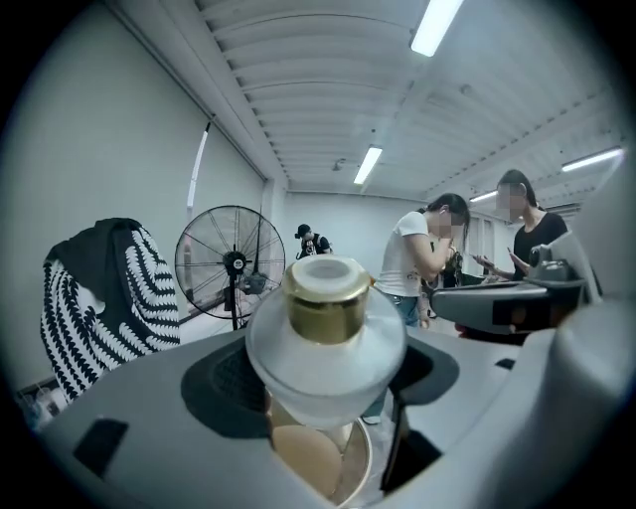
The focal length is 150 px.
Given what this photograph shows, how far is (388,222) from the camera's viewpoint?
3.67m

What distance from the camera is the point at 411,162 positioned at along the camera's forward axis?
2.29m

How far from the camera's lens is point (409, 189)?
343.1cm

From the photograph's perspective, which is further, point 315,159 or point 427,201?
point 427,201

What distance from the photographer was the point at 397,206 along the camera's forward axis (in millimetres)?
3696

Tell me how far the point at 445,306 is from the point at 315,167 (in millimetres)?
3333

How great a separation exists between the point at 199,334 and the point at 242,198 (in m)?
1.86

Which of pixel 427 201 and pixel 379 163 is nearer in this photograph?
pixel 379 163

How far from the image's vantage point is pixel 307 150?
231.7 centimetres

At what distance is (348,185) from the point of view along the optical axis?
3634 mm

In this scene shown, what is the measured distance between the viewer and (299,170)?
9.925ft

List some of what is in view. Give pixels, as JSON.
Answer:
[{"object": "container", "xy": [326, 333]}]

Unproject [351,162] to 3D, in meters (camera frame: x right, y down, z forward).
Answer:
(0.618, -1.776, 2.626)

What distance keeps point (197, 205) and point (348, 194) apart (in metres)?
3.37

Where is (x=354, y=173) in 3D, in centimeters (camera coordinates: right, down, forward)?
(76.6, -176.9, 303.0)

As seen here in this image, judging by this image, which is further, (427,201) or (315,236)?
(427,201)

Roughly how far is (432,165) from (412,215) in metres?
2.78

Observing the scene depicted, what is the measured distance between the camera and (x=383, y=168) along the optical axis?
2673 millimetres
